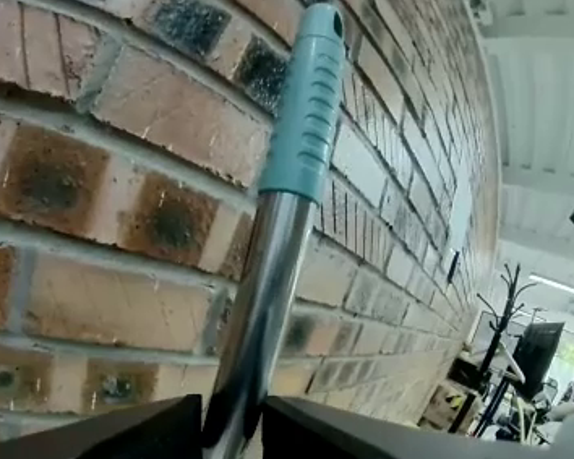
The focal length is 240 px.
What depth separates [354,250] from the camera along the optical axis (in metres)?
0.282

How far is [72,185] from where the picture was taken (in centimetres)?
9.6

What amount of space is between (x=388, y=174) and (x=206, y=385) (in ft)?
1.028

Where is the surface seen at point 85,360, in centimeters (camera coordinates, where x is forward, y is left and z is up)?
(10.0, 11.9, -7.5)

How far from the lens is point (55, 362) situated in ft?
0.284

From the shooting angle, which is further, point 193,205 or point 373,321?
point 373,321

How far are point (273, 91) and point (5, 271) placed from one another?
206mm

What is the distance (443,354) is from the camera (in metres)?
1.213

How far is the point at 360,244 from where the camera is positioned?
0.290 m

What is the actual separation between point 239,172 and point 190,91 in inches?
2.37

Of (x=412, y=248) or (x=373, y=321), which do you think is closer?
(x=373, y=321)

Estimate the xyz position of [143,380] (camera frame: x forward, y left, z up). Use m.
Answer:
(0.126, 0.095, -0.102)

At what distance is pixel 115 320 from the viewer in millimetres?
114

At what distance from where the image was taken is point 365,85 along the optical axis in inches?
10.40

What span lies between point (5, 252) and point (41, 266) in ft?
0.067

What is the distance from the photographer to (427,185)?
1.421ft

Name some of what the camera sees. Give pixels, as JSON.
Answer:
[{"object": "mop", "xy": [304, 102]}]

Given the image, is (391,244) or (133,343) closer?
(133,343)
